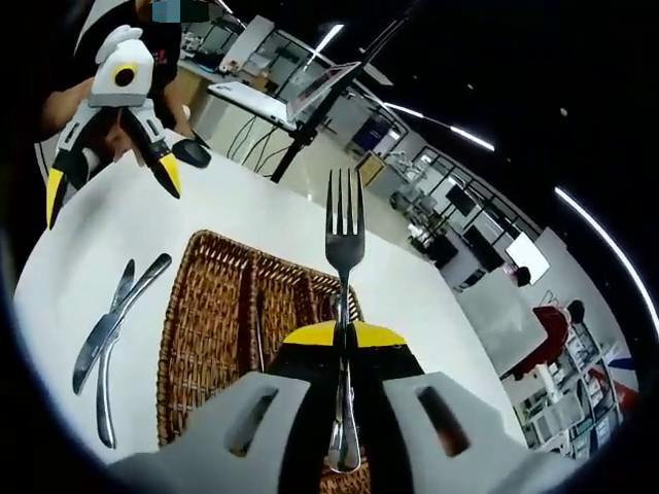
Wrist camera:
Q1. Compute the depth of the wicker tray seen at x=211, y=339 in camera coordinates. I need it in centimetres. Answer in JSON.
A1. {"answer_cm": 18.2}

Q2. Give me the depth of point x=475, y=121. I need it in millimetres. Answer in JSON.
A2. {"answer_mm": 3235}

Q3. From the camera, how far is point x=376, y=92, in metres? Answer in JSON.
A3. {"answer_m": 4.887}

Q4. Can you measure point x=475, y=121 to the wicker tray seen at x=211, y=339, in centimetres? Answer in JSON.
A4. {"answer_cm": 463.9}

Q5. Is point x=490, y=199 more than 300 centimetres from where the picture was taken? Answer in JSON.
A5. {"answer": true}

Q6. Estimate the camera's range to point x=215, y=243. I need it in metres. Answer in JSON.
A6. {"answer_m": 0.244}

